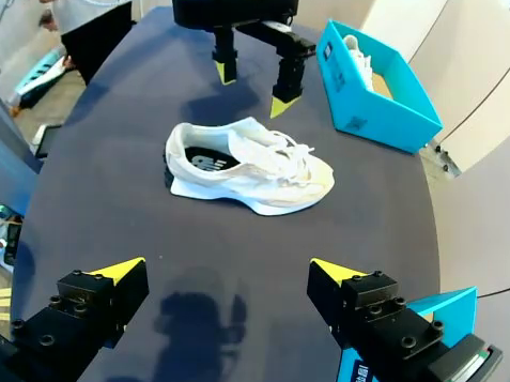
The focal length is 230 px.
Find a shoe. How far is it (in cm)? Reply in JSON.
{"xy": [250, 164], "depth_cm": 29.9}
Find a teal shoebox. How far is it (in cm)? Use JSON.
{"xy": [396, 115], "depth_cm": 39.5}
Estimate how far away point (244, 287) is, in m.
0.325
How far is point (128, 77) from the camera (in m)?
0.496
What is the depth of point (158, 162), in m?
0.402
